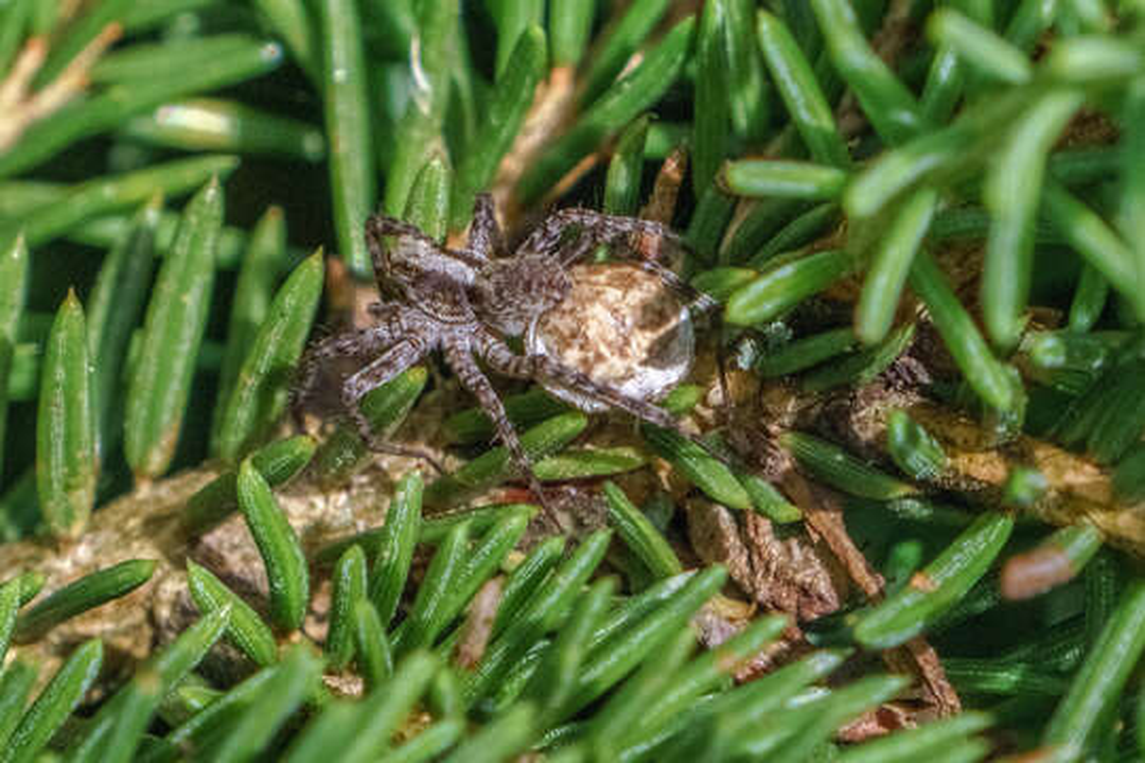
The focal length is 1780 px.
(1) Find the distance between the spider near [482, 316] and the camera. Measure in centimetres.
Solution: 6.9 cm
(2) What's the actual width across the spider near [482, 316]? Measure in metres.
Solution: 0.012 m
